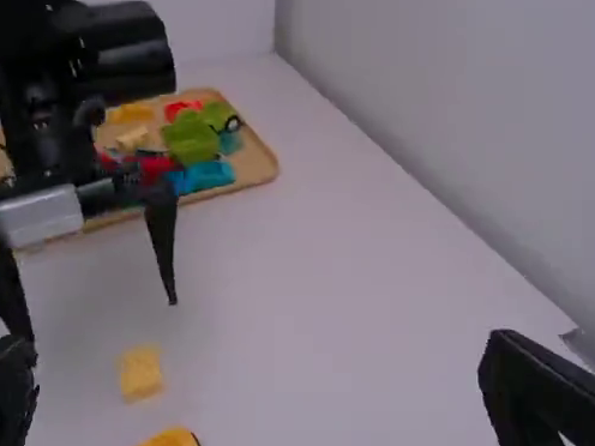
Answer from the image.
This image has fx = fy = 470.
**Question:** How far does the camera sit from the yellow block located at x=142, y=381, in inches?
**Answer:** Estimated at 15.3 inches.

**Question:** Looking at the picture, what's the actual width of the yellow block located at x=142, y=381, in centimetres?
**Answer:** I'd say 3.3 centimetres.

